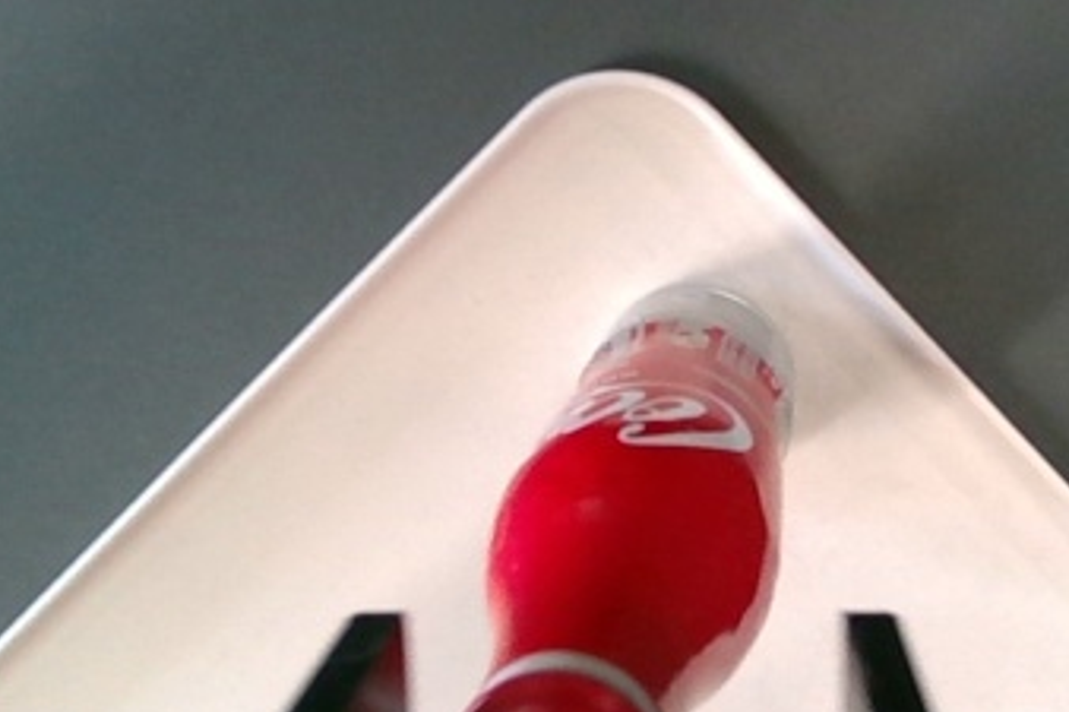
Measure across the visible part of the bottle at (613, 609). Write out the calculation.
Physical size ≈ 4.1 cm
Edges: (488, 581), (750, 641)
Size in pixels = √((750 - 488)² + (641 - 581)²) = 269 px
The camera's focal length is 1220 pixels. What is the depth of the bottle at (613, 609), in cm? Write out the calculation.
Distance from the camera = focal length × physical size / size in pixels = 1220 × 4.1 / 269 = 18.6 cm
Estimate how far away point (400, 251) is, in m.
0.319
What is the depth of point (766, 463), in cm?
22.0
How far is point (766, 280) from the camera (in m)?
0.315
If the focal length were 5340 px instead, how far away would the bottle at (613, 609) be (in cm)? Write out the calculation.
Distance from the camera = focal length × physical size / size in pixels = 5340 × 4.1 / 269 = 81.4 cm
